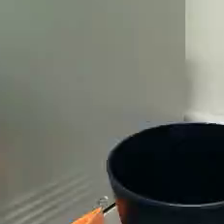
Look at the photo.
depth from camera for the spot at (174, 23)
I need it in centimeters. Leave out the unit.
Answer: 31.6
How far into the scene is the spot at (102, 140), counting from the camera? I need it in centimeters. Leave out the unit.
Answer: 27.6
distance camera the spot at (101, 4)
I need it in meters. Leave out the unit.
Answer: 0.248
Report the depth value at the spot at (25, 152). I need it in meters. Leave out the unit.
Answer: 0.225
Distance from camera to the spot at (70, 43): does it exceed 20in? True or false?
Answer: False
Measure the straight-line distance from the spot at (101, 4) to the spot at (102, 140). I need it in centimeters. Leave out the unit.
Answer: 13.1
